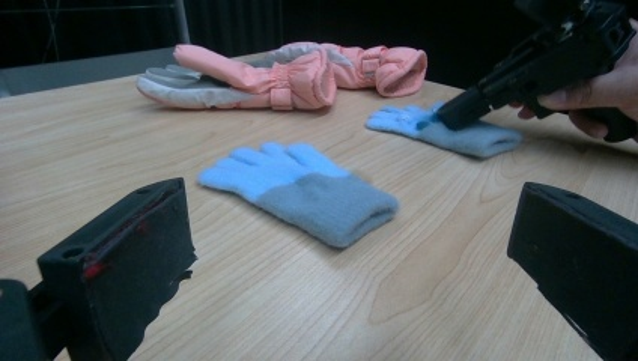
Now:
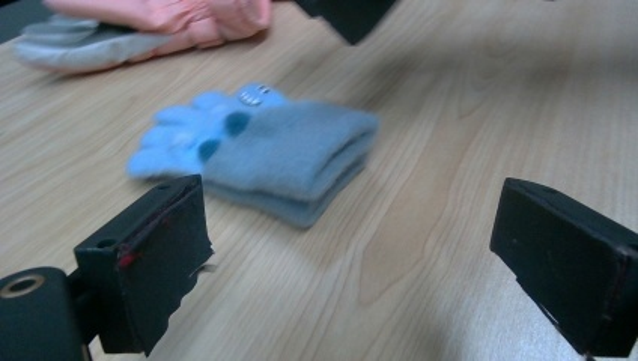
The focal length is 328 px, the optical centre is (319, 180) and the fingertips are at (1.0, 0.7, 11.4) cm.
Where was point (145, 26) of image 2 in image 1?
[237, 84]
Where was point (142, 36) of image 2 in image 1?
[232, 91]
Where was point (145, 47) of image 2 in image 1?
[231, 99]
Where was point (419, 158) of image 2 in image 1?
[439, 225]
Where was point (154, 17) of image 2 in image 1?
[246, 79]
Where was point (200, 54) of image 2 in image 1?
[272, 114]
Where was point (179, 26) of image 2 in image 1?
[263, 89]
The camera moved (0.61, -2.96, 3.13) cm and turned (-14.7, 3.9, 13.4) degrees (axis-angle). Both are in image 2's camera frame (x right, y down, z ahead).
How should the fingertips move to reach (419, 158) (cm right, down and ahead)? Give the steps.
Match in image 1: (439, 225)
Lens distortion: small
Without the rotation = (439, 225) rotated by (14.7, -3.9, -13.4) degrees = (412, 115)
Parallax in y = 115 - 158 = -43 px
Pixels from centre = 115 - 180 = -65 px
Depth = (focal length * move down - pixels from centre * move ahead) / parallax = (328 * (-2.96) - (-65) * 3.13) / (-43) = (-970.88 - (-203.45)) / (-43) = -767.43 / (-43) = 17.8 cm
Right of the camera = (x - centre x) * depth / focal length = (419 - 319) * 17.8 / 328 = 5.4 cm
Down from the camera = (y - centre y) * depth / focal length = (158 - 180) * 17.8 / 328 = -1.2 cm
Offset = (right, down, depth) - fingertips = (5.4, -1.2, 17.8) - (1.0, 0.7, 11.4) = (4.4, -1.9, 6.4) cm
Between the fingers? no
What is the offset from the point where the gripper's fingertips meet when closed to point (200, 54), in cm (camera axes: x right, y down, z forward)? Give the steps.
Match in image 1: (272, 114)
Lens distortion: small
Without the rotation = (272, 114) rotated by (14.7, -3.9, -13.4) degrees = (218, 36)
Parallax in x = 218 - 200 = 18 px
Pixels from centre = 218 - 319 = -101 px
Depth = (focal length * move right - pixels from centre * move ahead) / parallax = (328 * 0.61 - (-101) * 3.13) / 18 = (200.08 - (-316.13)) / 18 = 516.21 / 18 = 28.7 cm
Right of the camera = (x - centre x) * depth / focal length = (200 - 319) * 28.7 / 328 = -10.4 cm
Down from the camera = (y - centre y) * depth / focal length = (54 - 180) * 28.7 / 328 = -11.0 cm
Offset = (right, down, depth) - fingertips = (-10.4, -11.0, 28.7) - (1.0, 0.7, 11.4) = (-11.4, -11.7, 17.3) cm
Between the fingers? no
